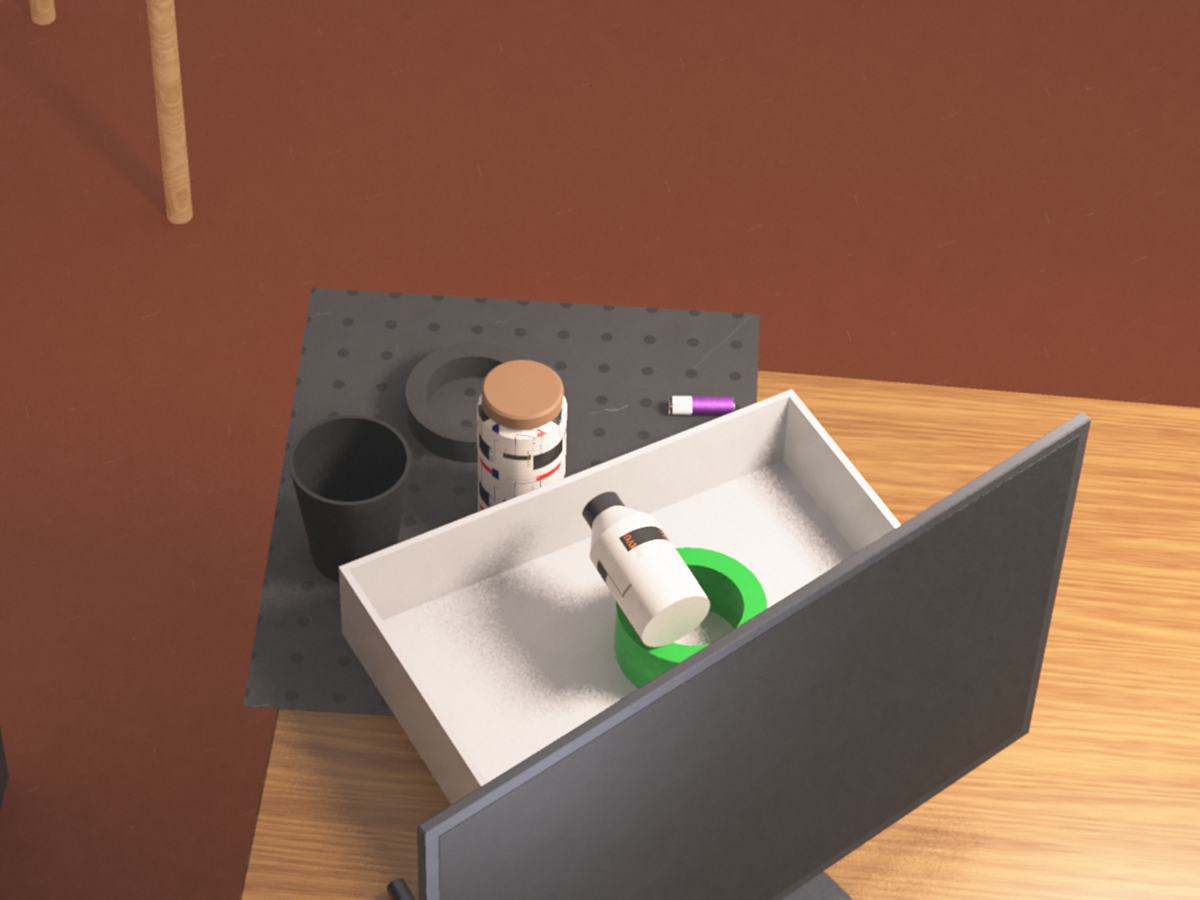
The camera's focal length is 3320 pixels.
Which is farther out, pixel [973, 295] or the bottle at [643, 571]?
Pixel [973, 295].
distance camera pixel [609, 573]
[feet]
Approx. 7.8 feet.
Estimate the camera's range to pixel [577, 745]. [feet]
Approx. 6.2 feet.
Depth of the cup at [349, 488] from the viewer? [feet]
Approx. 8.2 feet.
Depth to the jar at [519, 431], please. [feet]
Approx. 7.9 feet.
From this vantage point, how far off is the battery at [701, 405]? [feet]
Approx. 8.5 feet.
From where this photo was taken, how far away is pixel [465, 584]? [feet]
Approx. 8.1 feet.
